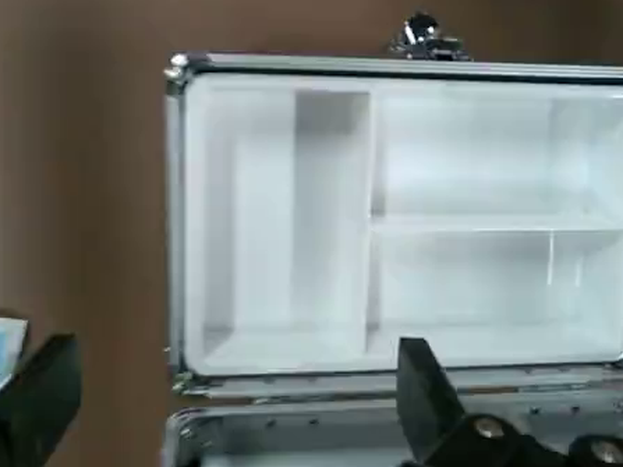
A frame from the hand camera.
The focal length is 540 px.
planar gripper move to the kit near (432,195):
Right 91 mm, up 21 mm
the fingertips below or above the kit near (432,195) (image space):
Below
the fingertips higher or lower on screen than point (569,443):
Higher
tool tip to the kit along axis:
131 mm
